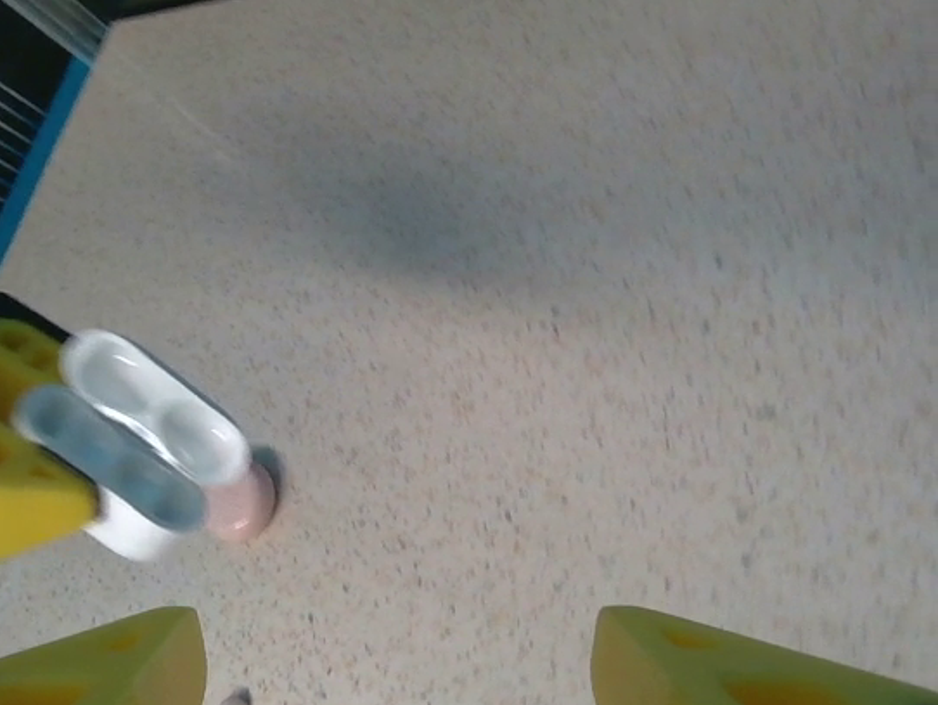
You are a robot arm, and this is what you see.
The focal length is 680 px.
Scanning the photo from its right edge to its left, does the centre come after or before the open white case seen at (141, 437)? before
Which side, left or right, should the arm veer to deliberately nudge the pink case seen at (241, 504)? left
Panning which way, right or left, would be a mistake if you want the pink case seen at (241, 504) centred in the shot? right
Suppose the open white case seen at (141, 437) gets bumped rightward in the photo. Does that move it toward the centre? yes
